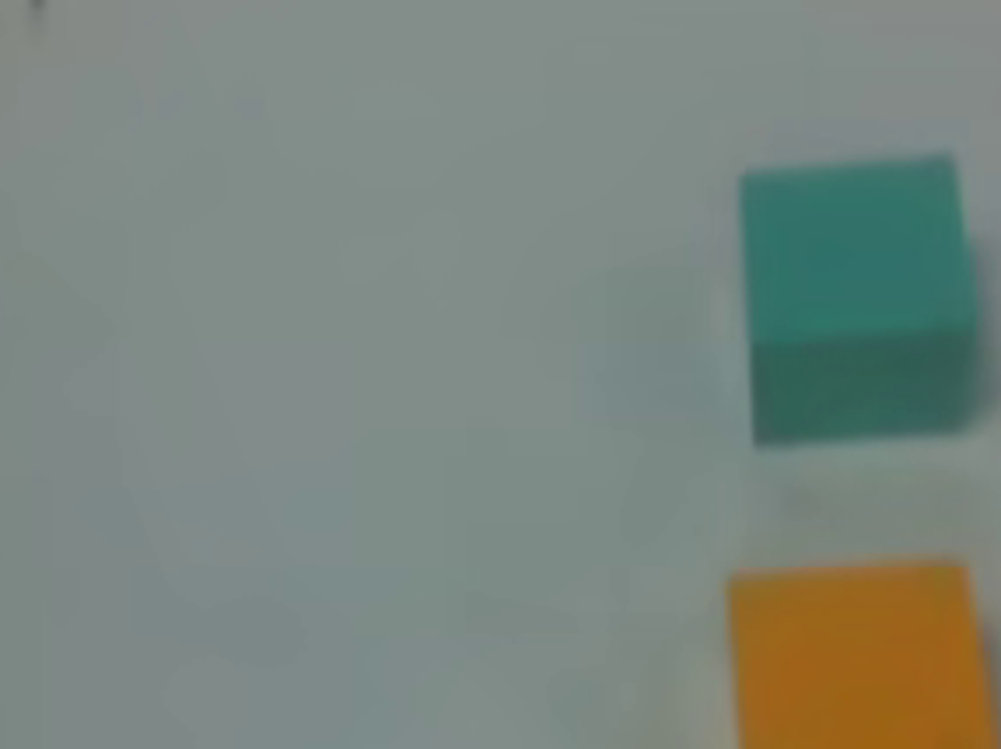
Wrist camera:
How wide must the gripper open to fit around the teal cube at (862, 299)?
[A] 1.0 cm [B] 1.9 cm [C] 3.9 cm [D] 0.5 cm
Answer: C
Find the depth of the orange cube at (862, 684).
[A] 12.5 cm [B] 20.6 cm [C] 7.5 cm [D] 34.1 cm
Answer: D
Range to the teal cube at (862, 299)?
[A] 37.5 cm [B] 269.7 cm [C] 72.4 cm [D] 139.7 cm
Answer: A
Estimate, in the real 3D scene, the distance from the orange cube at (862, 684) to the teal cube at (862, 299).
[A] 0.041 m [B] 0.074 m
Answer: B
